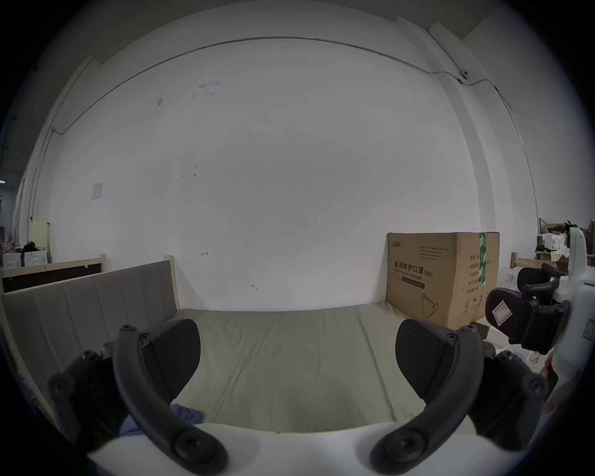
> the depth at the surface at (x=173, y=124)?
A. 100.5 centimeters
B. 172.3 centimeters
A
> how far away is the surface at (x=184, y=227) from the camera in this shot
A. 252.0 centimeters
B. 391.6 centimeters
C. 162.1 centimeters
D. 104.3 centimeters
D
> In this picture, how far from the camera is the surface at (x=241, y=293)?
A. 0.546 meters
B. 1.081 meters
B
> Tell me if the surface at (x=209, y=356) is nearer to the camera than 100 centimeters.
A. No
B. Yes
B
